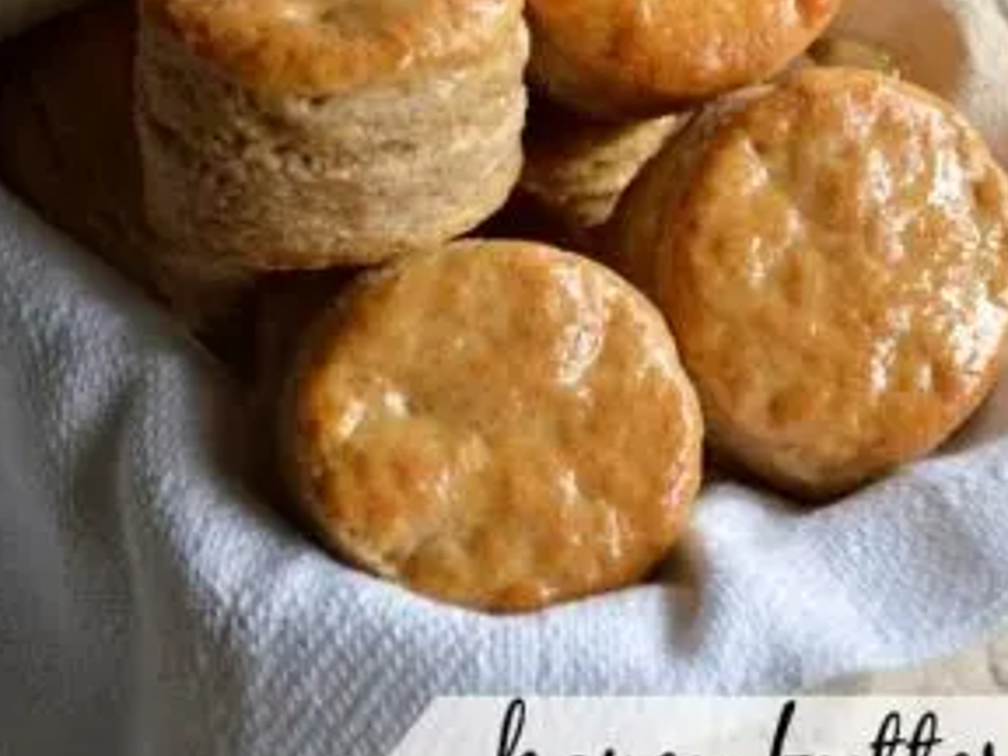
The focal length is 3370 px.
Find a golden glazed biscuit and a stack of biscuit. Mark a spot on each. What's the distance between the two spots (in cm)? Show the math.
Golden glazed biscuit: pixel (495, 428), depth ≈ 50.0 cm
Stack of biscuit: pixel (561, 162), depth ≈ 54.6 cm
Offset in the image plane ≈ 4.2 cm
Depth offset = 54.6 - 50.0 = 4.6 cm
Straight-line distance = √(offset in the image plane² + depth offset²) = √(4.2² + 4.6²) = 6.2 cm
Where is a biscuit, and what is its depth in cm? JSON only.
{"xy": [831, 271], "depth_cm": 52.3}
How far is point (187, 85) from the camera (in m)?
0.493
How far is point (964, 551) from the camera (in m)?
0.506
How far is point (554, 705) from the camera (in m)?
0.484
